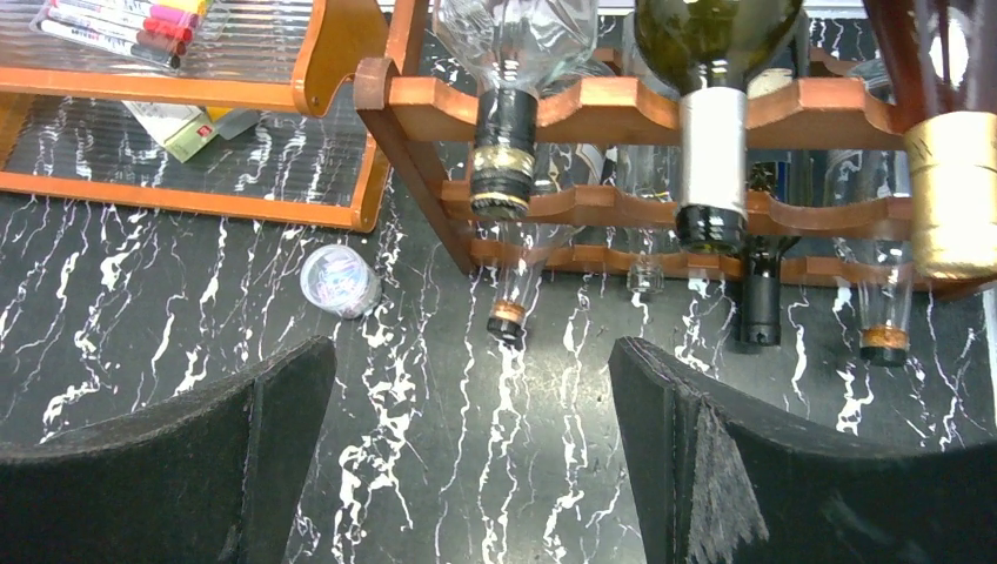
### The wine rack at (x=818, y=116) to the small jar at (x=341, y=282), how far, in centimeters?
37.0 centimeters

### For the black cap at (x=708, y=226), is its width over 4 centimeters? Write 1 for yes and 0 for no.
0

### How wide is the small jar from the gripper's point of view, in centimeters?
7.2 centimeters

